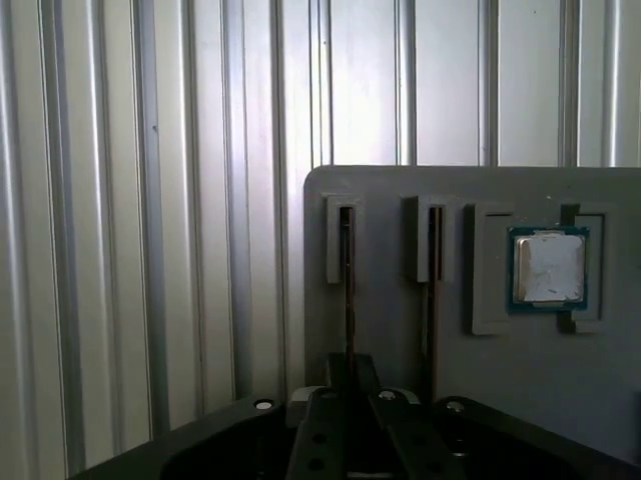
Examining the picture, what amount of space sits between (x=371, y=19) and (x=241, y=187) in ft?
0.319

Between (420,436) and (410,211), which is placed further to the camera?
(410,211)

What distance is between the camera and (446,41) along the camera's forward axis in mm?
182

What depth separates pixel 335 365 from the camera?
5.74 inches

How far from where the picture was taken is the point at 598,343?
0.184m

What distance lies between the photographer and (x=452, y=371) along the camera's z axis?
182 mm

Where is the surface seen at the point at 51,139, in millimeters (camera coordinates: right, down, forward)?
(-122, -48, 177)

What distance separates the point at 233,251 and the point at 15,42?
5.26 inches

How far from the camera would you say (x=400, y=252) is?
0.579 feet

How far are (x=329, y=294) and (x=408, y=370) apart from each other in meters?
0.051

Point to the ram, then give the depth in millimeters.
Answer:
[347,280], 162 millimeters

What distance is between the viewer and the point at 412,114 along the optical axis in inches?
7.20

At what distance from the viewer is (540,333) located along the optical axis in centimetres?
18.3

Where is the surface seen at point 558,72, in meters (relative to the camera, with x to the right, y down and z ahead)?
(0.112, -0.082, 0.185)

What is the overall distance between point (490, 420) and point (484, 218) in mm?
96

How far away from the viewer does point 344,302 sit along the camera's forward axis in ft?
0.574

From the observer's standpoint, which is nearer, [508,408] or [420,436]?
[420,436]
